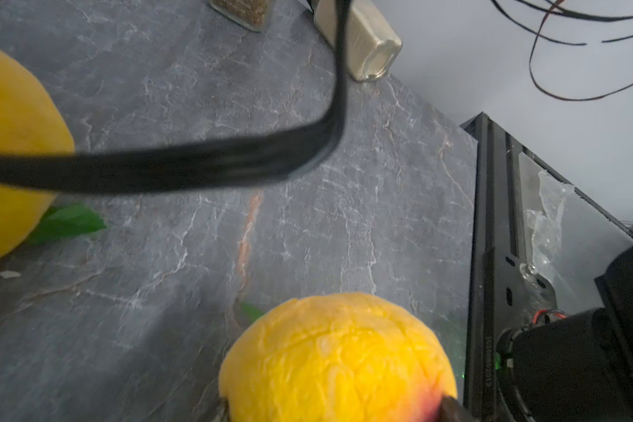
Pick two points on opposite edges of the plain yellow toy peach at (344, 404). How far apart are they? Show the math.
True size: about 5.3 cm
Endpoints: (229, 404), (438, 404)
Apparent size = 438 - 229 = 209 px
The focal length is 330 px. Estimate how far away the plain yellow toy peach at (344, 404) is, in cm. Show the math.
Distance from the camera = focal length * true size / apparent size = 330 * 5.3 / 209 = 8.4 cm
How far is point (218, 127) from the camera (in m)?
0.215
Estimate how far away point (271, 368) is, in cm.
8.0
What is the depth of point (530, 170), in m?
0.391
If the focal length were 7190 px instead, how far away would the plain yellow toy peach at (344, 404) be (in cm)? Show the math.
Distance from the camera = focal length * true size / apparent size = 7190 * 5.3 / 209 = 182.3 cm
